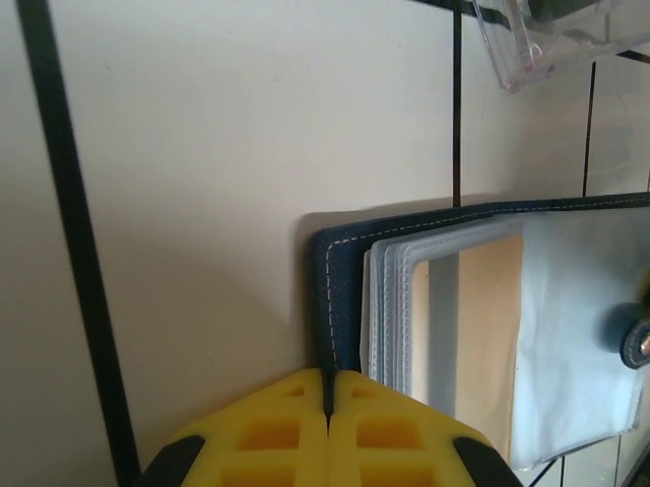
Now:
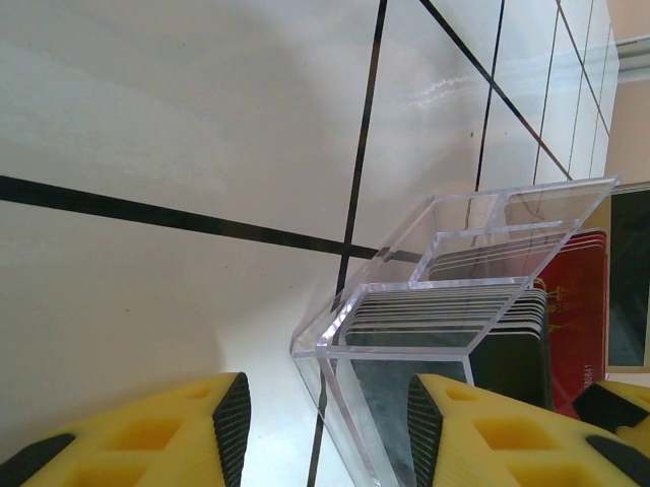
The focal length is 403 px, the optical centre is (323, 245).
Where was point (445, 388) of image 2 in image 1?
on the gripper
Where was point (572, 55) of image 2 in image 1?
out of view
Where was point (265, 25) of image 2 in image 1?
out of view
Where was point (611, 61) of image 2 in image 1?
out of view
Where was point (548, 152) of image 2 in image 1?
out of view
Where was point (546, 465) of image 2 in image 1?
on the gripper
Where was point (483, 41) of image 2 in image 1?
out of view
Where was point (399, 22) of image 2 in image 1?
out of view
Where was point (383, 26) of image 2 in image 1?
out of view
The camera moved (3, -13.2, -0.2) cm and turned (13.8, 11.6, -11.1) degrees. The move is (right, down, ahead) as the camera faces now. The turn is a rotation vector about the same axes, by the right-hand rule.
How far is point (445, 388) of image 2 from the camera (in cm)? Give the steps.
Match in image 1: it moves with the camera, so can't triangulate
Estimated depth ≈ 8.1 cm
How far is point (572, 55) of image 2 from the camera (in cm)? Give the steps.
Match in image 1: out of view, so can't triangulate
Estimated depth ≈ 32.8 cm
